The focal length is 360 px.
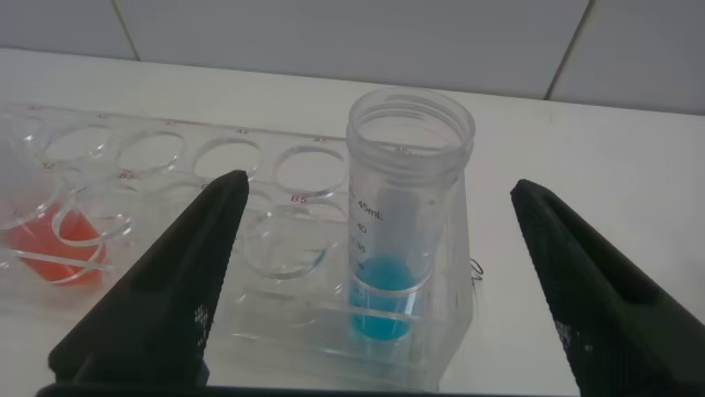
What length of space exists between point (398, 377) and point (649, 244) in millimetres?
175

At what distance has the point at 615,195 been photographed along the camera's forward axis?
0.241 meters

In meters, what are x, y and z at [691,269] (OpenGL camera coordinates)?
(0.194, -0.038, -0.201)

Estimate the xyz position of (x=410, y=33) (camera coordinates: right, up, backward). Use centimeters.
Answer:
(5.1, 14.2, -29.9)

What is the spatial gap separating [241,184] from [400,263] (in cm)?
5.5

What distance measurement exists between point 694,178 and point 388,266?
281 millimetres

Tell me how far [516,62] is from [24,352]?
1.231ft

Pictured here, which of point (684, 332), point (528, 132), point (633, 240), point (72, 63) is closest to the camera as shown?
point (684, 332)

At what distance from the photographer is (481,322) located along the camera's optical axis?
17.9cm

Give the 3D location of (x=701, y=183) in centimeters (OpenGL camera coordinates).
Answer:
(24.8, 1.3, -25.0)

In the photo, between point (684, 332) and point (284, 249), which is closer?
point (684, 332)

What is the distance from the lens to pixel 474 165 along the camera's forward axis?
260mm

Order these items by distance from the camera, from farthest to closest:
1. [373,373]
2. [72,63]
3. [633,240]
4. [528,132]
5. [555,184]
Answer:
[72,63]
[528,132]
[555,184]
[633,240]
[373,373]

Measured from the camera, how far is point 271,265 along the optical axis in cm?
19.4

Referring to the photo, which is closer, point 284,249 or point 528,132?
point 284,249

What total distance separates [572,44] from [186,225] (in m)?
0.321

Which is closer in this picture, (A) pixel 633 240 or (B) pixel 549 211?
(B) pixel 549 211

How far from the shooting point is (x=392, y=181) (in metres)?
0.086

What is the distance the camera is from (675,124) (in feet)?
0.979

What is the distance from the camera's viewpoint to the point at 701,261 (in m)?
0.205

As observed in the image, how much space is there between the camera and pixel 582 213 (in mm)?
230

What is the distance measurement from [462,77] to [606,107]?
13.0cm

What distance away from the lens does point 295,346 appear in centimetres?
17.0
